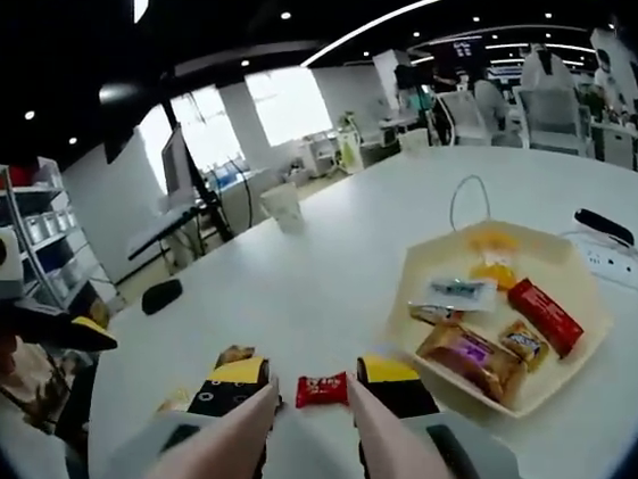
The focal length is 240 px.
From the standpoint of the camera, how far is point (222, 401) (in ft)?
0.195

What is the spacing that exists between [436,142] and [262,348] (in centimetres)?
435.4

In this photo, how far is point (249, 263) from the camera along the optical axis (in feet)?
1.362

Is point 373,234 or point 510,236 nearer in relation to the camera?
point 510,236

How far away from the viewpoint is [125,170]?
3.050 meters

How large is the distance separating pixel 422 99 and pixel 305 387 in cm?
393.8

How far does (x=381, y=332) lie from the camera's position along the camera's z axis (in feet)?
0.647

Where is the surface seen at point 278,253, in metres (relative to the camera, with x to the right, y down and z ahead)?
(-0.071, 0.024, 0.413)

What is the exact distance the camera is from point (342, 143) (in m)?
3.712

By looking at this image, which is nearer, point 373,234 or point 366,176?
point 373,234

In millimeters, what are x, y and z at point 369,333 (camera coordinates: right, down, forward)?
(45, 84, 201)

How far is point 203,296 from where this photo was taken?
0.358 metres

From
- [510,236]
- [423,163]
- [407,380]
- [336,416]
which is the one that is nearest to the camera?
[407,380]

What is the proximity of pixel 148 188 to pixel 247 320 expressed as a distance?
431.0 cm

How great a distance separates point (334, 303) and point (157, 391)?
0.236 metres

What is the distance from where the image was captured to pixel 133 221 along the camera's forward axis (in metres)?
3.289

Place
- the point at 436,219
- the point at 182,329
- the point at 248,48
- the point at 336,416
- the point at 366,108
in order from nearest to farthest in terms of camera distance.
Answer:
the point at 336,416, the point at 182,329, the point at 436,219, the point at 248,48, the point at 366,108

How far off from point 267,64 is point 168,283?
213.22 inches

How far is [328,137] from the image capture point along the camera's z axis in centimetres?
404.1

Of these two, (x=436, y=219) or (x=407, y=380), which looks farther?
(x=436, y=219)

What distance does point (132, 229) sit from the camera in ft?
10.818

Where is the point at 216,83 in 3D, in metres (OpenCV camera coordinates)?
(-1.990, -3.106, 3.723)

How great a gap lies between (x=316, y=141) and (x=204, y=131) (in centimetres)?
216.3
